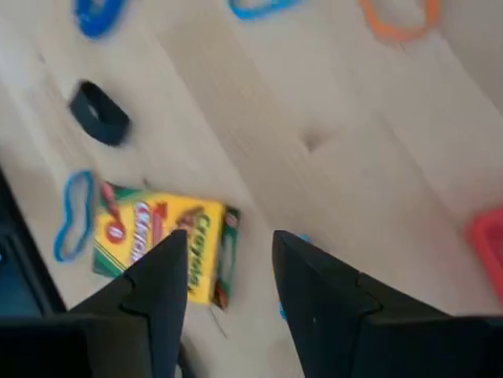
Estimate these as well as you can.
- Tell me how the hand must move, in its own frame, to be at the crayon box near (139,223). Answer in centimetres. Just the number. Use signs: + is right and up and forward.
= [-5.8, -5.9, 13.4]
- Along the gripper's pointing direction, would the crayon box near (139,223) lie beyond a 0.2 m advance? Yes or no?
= No
